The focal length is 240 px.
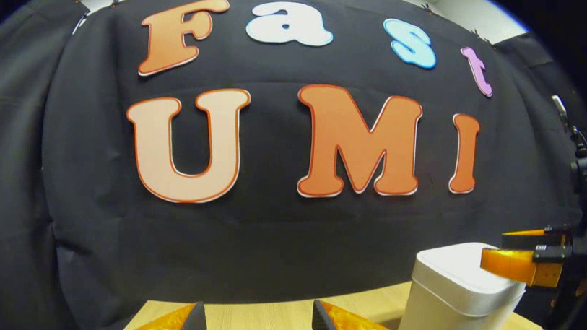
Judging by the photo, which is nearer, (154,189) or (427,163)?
(154,189)

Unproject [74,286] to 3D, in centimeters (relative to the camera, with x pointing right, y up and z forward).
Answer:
(-50.0, -29.0, 27.4)

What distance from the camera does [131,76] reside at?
447mm

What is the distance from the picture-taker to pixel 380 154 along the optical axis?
0.58 metres

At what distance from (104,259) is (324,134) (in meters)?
0.65

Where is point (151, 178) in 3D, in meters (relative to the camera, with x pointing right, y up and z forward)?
(-0.329, -0.025, 0.470)

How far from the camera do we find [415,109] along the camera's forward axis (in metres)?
0.59

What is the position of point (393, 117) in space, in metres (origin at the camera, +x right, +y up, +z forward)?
(0.269, 0.154, 0.575)

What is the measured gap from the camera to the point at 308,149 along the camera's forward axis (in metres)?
0.54

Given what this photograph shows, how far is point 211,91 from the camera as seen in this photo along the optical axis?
486mm

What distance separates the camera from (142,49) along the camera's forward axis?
456 millimetres

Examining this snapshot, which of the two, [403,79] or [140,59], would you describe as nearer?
[140,59]

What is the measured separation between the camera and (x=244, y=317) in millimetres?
500

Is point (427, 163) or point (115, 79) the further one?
point (427, 163)

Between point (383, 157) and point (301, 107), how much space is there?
254mm

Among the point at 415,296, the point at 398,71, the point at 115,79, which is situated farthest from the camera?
the point at 398,71

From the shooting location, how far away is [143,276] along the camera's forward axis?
0.47 m

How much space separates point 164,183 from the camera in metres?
0.48

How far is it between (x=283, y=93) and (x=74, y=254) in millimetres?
652

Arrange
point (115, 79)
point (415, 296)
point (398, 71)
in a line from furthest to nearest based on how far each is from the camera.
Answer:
point (398, 71) → point (115, 79) → point (415, 296)

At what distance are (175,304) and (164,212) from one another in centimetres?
34.7

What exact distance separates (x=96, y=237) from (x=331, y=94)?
690 millimetres

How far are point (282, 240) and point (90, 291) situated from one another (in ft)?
1.76
